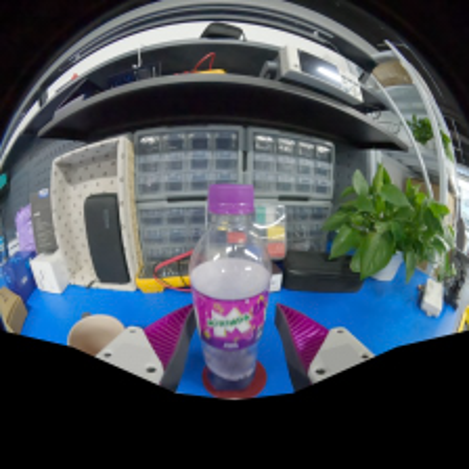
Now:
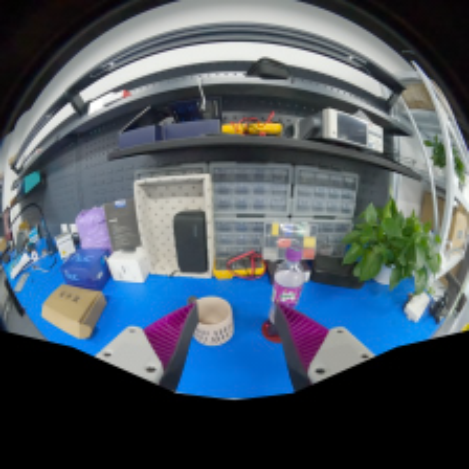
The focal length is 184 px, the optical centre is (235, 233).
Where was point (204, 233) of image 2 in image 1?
[117, 222]
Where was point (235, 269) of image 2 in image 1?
[166, 276]
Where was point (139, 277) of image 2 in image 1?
[55, 286]
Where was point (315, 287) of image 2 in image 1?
[292, 297]
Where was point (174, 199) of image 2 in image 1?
[92, 182]
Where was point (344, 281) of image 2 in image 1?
[336, 283]
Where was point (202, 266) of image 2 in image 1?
[122, 274]
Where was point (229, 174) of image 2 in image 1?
[158, 143]
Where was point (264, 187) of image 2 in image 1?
[205, 156]
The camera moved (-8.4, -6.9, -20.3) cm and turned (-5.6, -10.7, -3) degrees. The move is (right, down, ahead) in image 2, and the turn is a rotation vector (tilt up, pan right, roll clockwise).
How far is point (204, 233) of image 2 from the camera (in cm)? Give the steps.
Same point in image 1: (117, 222)
Lens distortion: too large to triangulate
Depth ~ 56.7 cm
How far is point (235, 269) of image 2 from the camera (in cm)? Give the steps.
Same point in image 1: (166, 276)
Lens distortion: too large to triangulate
Depth ~ 61.2 cm
